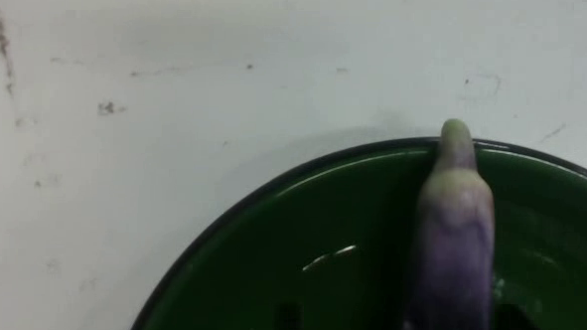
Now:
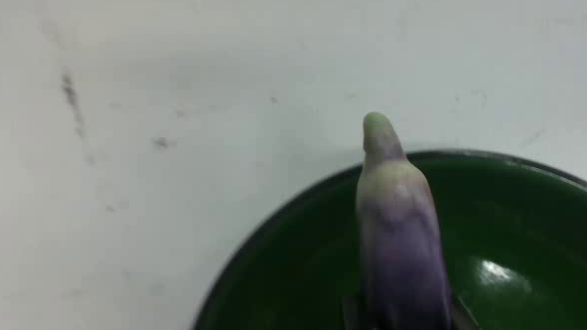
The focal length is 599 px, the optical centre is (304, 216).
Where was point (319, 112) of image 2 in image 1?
[303, 86]
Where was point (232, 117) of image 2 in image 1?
[199, 84]
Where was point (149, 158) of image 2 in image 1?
[93, 126]
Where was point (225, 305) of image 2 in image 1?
[174, 314]
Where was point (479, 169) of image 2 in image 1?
[492, 167]
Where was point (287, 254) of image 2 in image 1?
[254, 255]
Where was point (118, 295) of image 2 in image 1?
[44, 292]
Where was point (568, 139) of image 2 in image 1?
out of view
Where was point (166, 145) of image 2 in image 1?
[114, 111]
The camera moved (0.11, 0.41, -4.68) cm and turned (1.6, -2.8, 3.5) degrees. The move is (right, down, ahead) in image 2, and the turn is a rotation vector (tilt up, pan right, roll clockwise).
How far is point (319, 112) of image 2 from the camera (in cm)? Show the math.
In image 1: (303, 86)
Lens distortion: small
Without the rotation = (303, 86) rotated by (-1.6, 2.8, -3.5) degrees = (325, 103)
Shift in y = 103 - 112 = -9 px, too small to triangulate
Estimated depth: about 29.5 cm
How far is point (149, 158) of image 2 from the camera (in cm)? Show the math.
In image 1: (93, 126)
Lens distortion: small
Without the rotation = (93, 126) rotated by (-1.6, 2.8, -3.5) degrees = (122, 156)
Shift in x = 122 - 149 = -27 px
Pixels from centre = 122 - 304 = -182 px
Depth = (focal length * move right - pixels from centre * move ahead) / shift = (599 * 0.11 - (-182) * (-4.68)) / (-27) = (65.89 - 851.76) / (-27) = -785.87 / (-27) = 29.1 cm
